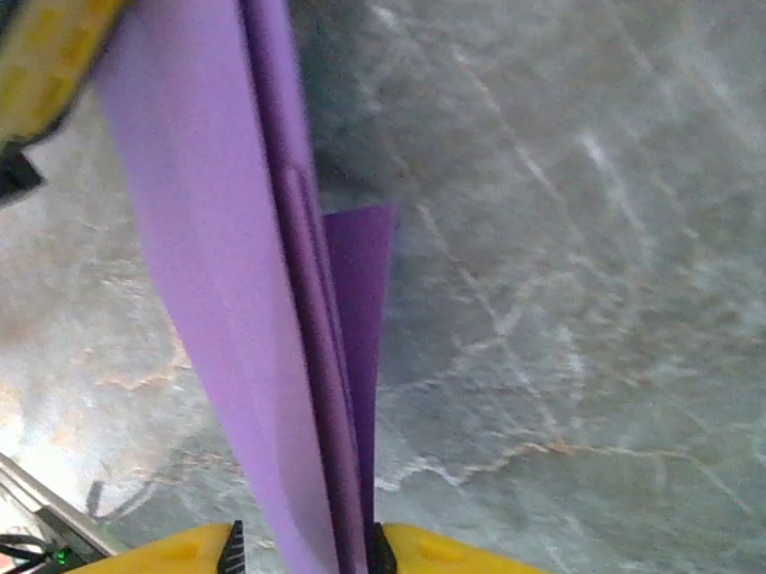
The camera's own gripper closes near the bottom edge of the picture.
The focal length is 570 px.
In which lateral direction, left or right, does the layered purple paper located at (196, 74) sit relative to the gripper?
Left
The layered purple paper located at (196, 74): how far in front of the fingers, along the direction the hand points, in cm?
4.5 cm
